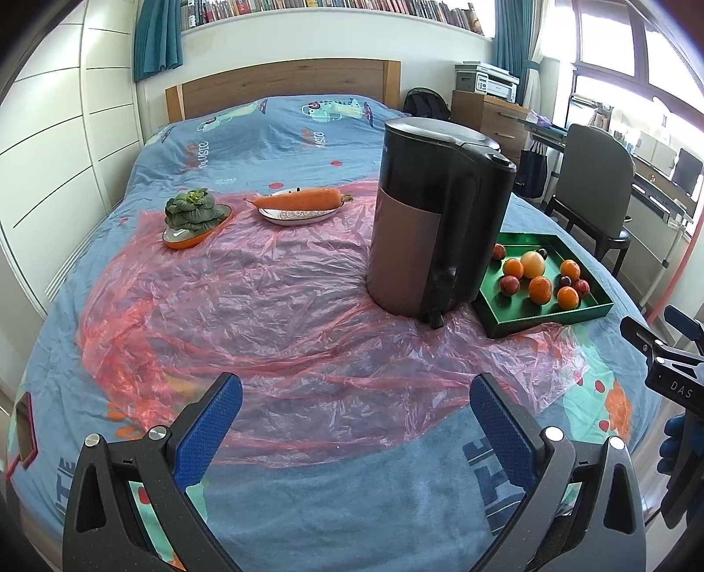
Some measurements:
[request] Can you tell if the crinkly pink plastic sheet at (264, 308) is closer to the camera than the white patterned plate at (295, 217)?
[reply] yep
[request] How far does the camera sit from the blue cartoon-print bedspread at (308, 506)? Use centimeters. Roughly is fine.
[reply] 18 cm
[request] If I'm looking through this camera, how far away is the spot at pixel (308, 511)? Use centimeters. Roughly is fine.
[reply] 18 cm
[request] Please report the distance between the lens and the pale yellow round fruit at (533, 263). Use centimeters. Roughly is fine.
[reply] 39 cm
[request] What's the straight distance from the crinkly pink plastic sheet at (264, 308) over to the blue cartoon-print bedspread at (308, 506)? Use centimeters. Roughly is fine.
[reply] 25 cm
